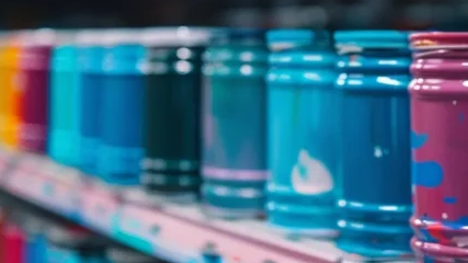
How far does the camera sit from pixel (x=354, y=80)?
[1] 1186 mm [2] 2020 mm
[1] 1186 mm
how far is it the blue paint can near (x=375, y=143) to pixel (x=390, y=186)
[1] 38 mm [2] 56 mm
[1] 38 mm
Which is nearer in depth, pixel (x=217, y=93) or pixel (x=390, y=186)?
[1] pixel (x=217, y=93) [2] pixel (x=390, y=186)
[2] pixel (x=390, y=186)
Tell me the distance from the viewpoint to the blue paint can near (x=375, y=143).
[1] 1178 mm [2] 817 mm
[1] 1178 mm
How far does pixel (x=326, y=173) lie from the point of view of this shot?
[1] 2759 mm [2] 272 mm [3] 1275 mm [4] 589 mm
[3] 1275 mm
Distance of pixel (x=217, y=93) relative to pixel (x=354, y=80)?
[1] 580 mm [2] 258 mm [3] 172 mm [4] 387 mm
[2] 258 mm
